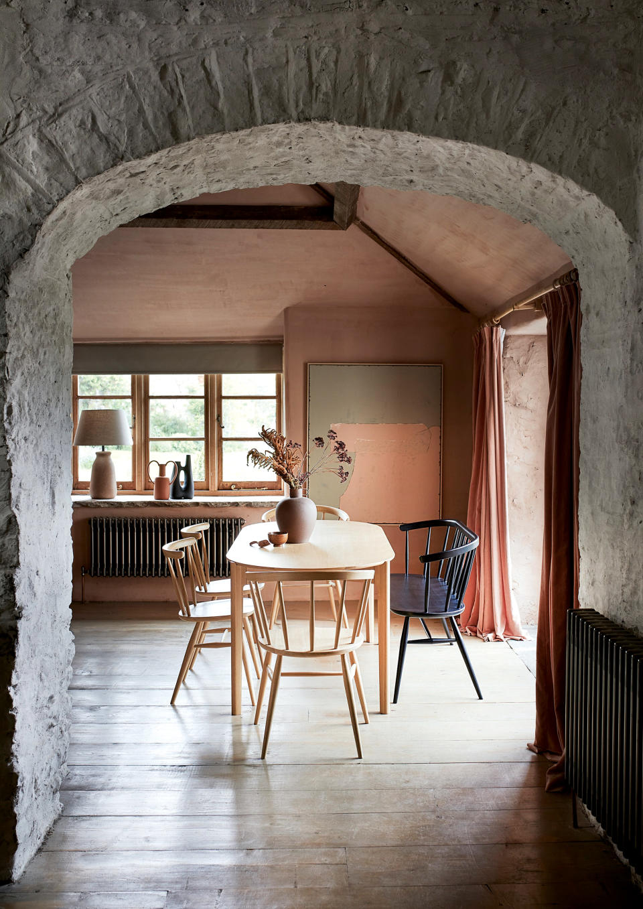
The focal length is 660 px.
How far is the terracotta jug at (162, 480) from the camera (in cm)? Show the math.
Edges: (155, 460), (155, 499)
Physical span: about 32.0 cm
Span in the image = 499 - 460 = 39 px
Distance from the camera = focal length * physical span / span in the image = 660 * 32.0 / 39 = 541.5 cm
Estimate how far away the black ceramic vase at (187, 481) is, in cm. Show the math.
Edges: (187, 454), (187, 499)
Physical span: about 36.0 cm
Span in the image = 499 - 454 = 45 px
Distance from the camera = focal length * physical span / span in the image = 660 * 36.0 / 45 = 528.0 cm
